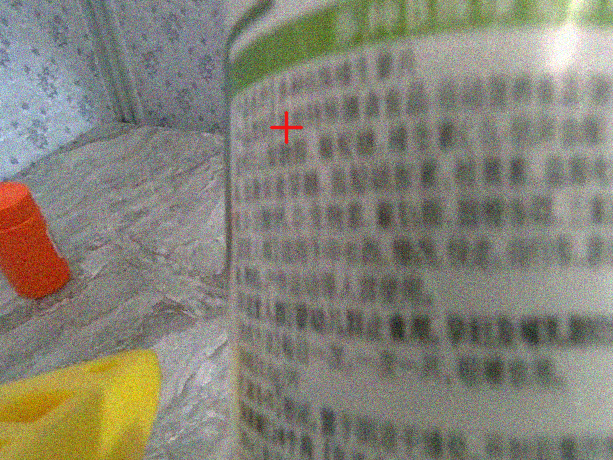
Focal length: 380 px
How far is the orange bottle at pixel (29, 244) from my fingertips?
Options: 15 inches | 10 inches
15 inches
